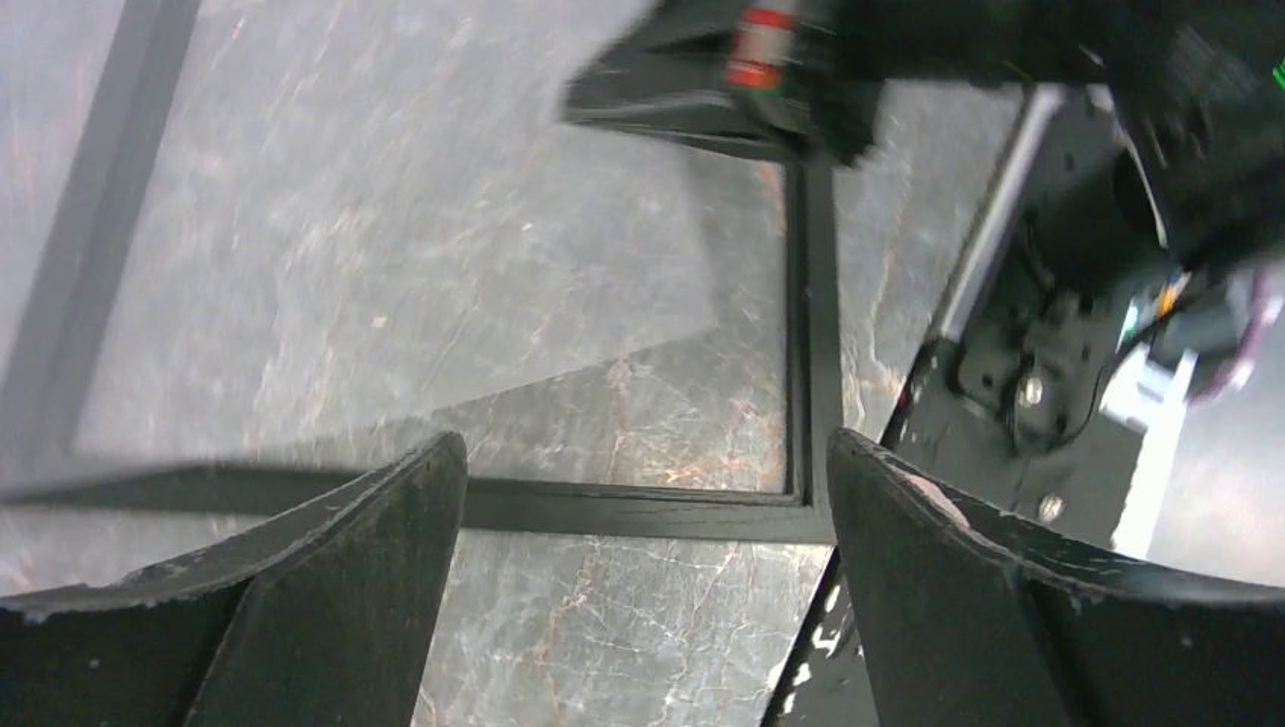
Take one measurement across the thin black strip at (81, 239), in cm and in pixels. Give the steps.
Actual span ≈ 3.4 cm
Endpoints: (51, 230), (127, 253)
Span in the image = √((127 - 51)² + (253 - 230)²) = 79 px
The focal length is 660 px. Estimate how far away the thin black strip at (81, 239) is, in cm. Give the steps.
Depth = focal length · actual span / span in the image = 660 · 3.4 / 79 = 28.4 cm
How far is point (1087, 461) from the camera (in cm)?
31.0
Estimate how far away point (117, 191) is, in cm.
28.9
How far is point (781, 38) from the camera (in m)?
0.162
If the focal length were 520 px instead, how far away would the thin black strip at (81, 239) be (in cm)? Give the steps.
Depth = focal length · actual span / span in the image = 520 · 3.4 / 79 = 22.4 cm
